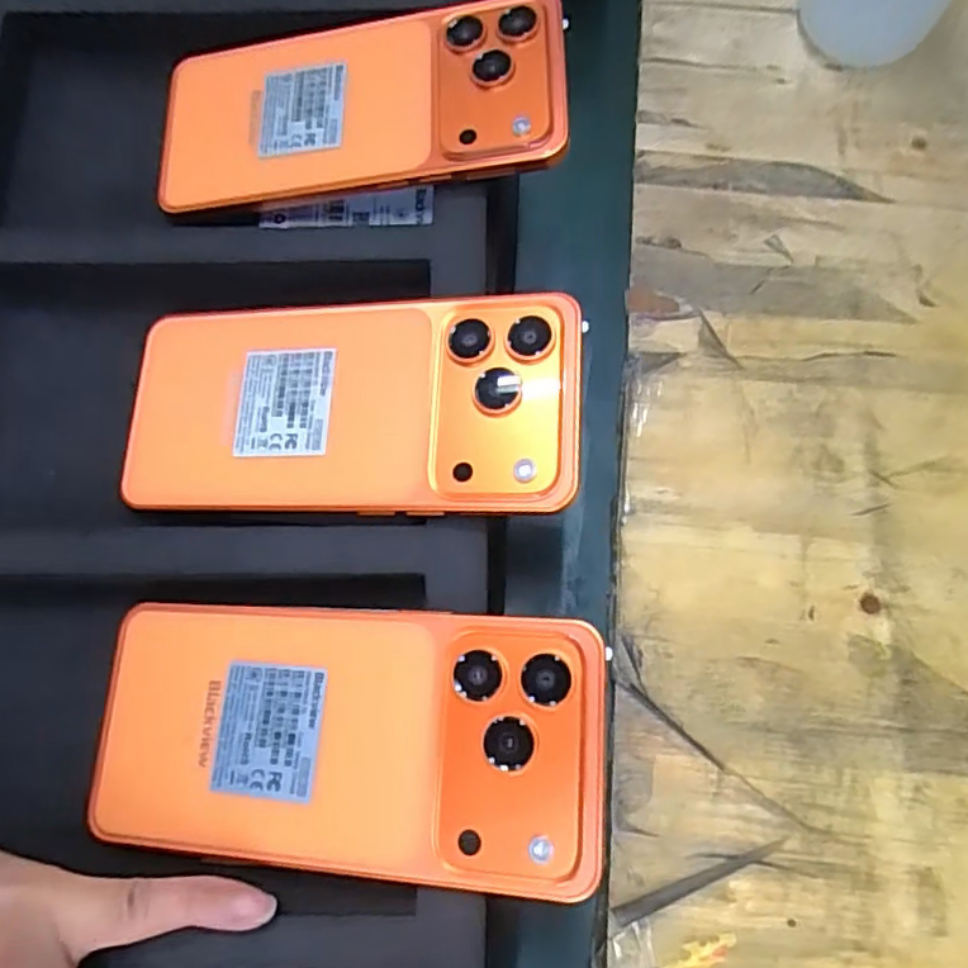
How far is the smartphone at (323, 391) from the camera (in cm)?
25.0
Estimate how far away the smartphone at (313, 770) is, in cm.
22.1
